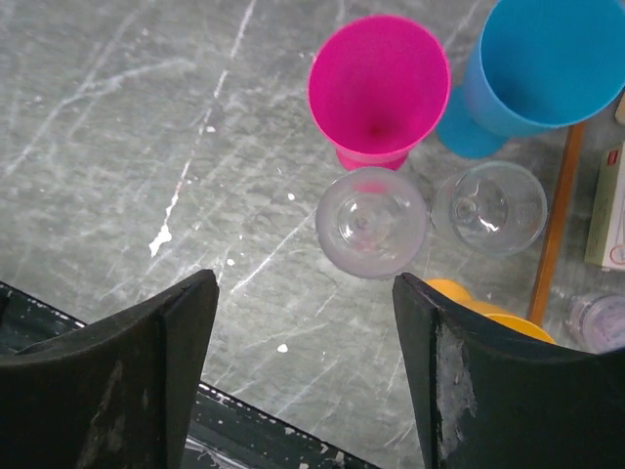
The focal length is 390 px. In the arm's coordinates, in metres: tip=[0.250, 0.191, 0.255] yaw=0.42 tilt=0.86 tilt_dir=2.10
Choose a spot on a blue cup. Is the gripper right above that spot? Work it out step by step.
Blue cup: at (545, 65)
Going straight down, the gripper lands at: (347, 241)
Offset right in the image ≈ 0.146 m
Offset up in the image ≈ 0.132 m
Image right, in the arm's axes = (cos(yaw), sin(yaw)) = (cos(0.42), sin(0.42)) = (0.913, 0.408)
Image up, in the arm's axes = (-sin(yaw), cos(yaw)) = (-0.408, 0.913)
Move = offset right × image right + offset up × image up = 0.146 × (0.913, 0.408) + 0.132 × (-0.408, 0.913) = (0.079, 0.180) m
Target = tip + move = (0.250, 0.191) + (0.079, 0.180) = (0.329, 0.371) m
Length of the move = √(0.079² + 0.180²) = 0.197 m
Lined up (within 0.02 m)? 0.197 ≥ 0.02, so no
